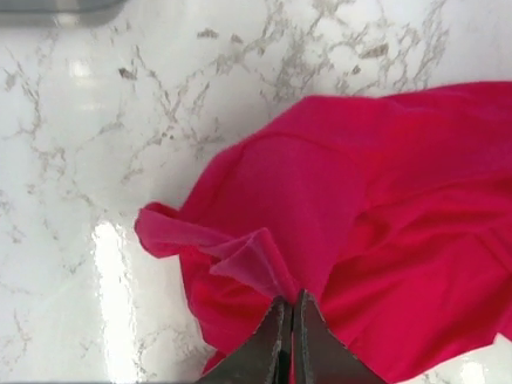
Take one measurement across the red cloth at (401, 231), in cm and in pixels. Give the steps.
Actual size ≈ 22.0 cm
Opposite edges: (401, 95), (401, 379)
Size in the image = 379 − 95 = 284 px
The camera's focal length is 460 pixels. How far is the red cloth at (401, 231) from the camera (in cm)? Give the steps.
Depth = focal length × actual size ÷ size in the image = 460 × 22.0 ÷ 284 = 35.6 cm
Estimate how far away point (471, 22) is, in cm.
37.1
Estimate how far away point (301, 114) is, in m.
0.30
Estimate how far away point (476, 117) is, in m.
0.34
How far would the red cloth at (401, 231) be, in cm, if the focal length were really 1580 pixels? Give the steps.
Depth = focal length × actual size ÷ size in the image = 1580 × 22.0 ÷ 284 = 122.4 cm
